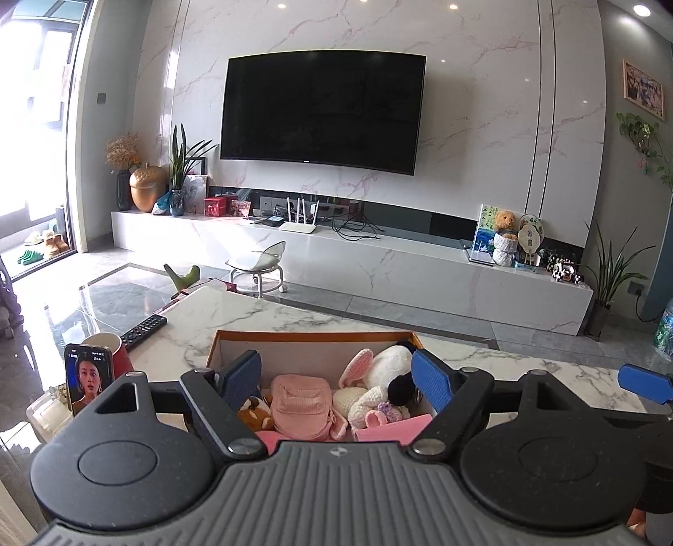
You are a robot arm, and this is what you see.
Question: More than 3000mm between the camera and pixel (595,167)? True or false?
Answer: False

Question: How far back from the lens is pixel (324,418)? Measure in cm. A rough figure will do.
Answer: 39cm

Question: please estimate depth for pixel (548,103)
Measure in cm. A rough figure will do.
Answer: 129cm

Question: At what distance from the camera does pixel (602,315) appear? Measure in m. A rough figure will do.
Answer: 1.38m

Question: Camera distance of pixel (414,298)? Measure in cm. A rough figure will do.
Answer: 166cm

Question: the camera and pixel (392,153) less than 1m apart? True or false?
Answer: False

